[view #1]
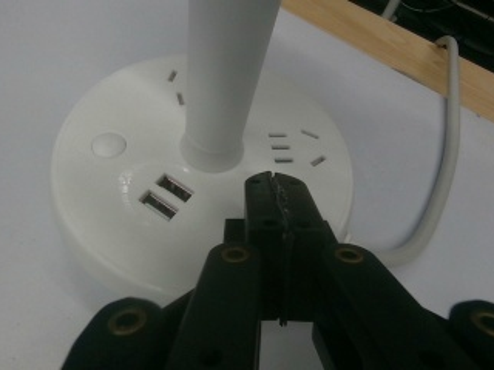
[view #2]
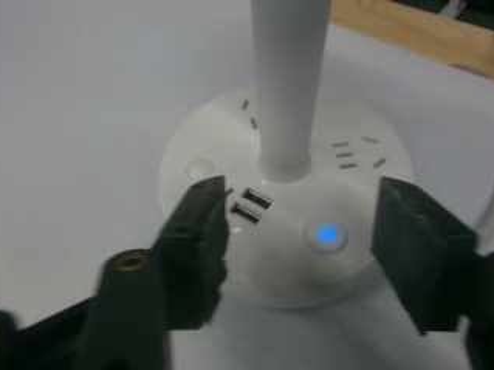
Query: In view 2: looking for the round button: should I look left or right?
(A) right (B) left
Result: (A)
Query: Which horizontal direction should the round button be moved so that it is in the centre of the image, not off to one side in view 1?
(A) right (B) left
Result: (A)
